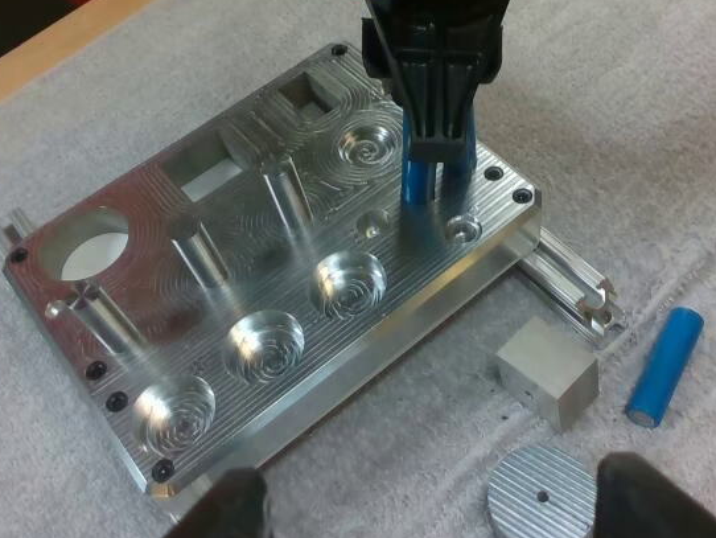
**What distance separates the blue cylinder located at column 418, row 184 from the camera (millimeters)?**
415 mm

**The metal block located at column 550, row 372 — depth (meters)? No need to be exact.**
0.38 m

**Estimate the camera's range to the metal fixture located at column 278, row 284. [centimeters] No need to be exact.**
42 cm

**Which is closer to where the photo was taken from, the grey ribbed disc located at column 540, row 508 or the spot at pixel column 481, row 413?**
the grey ribbed disc located at column 540, row 508

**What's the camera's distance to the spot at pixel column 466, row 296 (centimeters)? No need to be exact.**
43 cm

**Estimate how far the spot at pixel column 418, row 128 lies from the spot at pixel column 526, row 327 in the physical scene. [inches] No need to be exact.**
5 in

